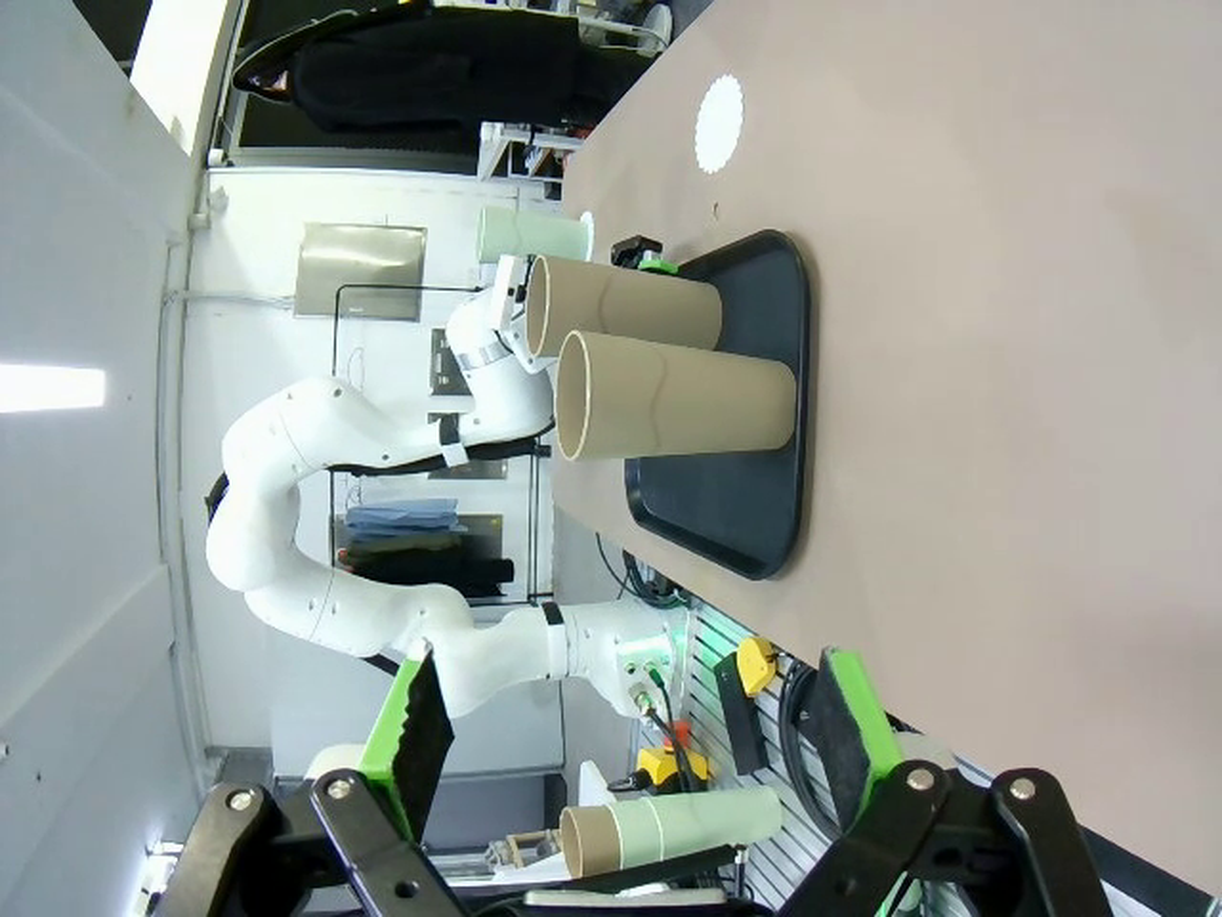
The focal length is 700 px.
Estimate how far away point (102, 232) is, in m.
2.55
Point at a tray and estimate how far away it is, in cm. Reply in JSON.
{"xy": [728, 507], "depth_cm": 57.7}
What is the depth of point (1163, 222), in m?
0.21
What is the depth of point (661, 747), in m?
1.01
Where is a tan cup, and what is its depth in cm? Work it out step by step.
Position in the image: (569, 295)
Edges: (527, 306), (720, 306)
Span in the image = 720 − 527 = 193 px
Actual span ≈ 16.5 cm
Distance = focal length × actual span / span in the image = 700 × 16.5 / 193 = 59.8 cm
